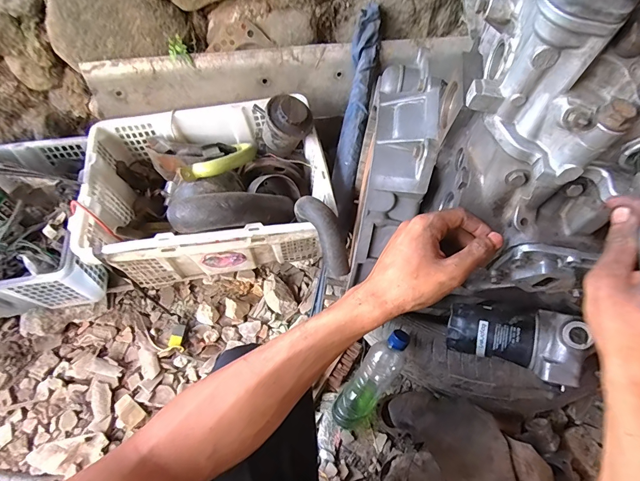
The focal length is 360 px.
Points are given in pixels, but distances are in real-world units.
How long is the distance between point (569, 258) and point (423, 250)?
0.547 ft

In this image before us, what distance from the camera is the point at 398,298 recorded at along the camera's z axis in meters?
0.301

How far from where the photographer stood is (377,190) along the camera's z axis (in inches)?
17.30

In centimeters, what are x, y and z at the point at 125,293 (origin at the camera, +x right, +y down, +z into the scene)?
(-44.8, 12.4, 85.2)

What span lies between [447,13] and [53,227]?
1.000m

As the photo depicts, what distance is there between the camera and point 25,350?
813mm

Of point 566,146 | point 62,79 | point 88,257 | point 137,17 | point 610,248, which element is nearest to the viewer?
point 610,248

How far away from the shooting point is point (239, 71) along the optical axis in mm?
824

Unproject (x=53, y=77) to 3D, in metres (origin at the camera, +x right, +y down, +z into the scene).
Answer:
(-0.580, -0.356, 0.831)

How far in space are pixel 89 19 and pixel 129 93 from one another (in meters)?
0.139

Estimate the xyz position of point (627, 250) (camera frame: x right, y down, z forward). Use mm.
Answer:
(222, 7, 247)

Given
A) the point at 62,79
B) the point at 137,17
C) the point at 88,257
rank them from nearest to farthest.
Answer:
the point at 88,257 → the point at 137,17 → the point at 62,79

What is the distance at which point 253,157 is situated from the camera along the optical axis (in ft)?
2.590

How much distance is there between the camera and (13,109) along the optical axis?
2.817ft

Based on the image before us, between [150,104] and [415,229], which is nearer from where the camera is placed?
[415,229]

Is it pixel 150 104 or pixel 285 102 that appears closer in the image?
pixel 285 102

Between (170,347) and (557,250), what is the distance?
2.443ft

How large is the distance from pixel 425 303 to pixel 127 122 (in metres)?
0.800

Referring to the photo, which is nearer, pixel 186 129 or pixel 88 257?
pixel 88 257

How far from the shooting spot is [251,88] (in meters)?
0.860

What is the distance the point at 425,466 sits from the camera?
1.853ft

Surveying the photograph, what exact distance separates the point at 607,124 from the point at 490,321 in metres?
0.288

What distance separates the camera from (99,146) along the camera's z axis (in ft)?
2.685
